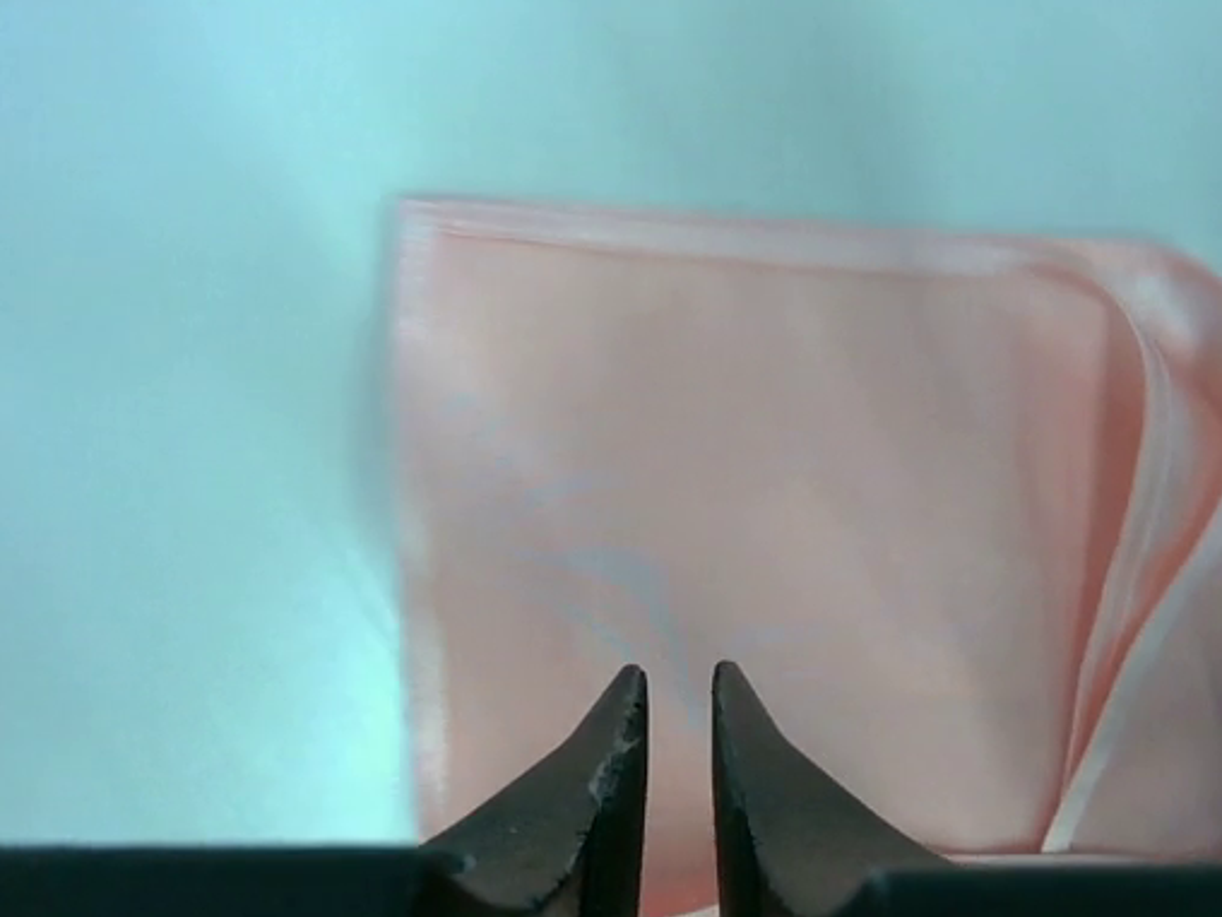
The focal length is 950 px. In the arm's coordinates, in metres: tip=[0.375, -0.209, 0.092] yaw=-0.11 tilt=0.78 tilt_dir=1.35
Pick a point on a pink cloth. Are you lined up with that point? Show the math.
Pink cloth: pixel (1001, 504)
Going straight down, the gripper lands at: (638, 590)
Gap right in the image ≈ 0.092 m
Gap up in the image ≈ 0.020 m
Image right, in the arm's axes = (cos(yaw), sin(yaw)) = (cos(-0.11), sin(-0.11)) = (0.994, -0.110)
Image up, in the arm's axes = (-sin(yaw), cos(yaw)) = (0.110, 0.994)
Move = gap right × image right + gap up × image up = 0.092 × (0.994, -0.110) + 0.020 × (0.110, 0.994) = (0.094, 0.010) m
Goal = tip + move = (0.375, -0.209) + (0.094, 0.010) = (0.469, -0.199) m
Length of the move = √(0.094² + 0.010²) = 0.095 m
Lined up (within 0.02 m)? 0.095 ≥ 0.02, so no
